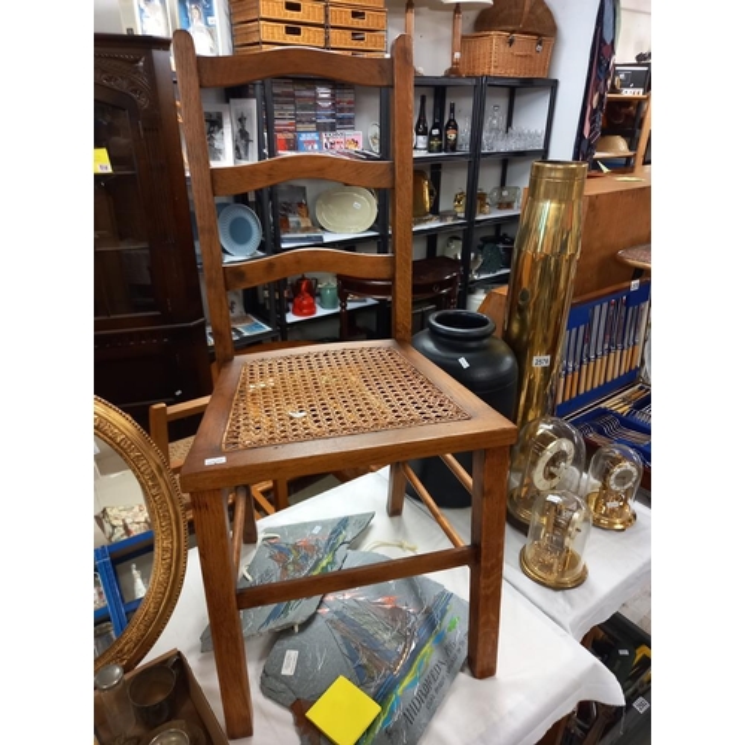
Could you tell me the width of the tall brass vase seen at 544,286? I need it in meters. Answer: 0.13
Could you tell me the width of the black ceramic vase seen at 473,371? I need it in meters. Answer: 0.22
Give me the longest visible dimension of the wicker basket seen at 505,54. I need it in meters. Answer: 0.38
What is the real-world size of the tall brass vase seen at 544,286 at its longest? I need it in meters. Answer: 0.74
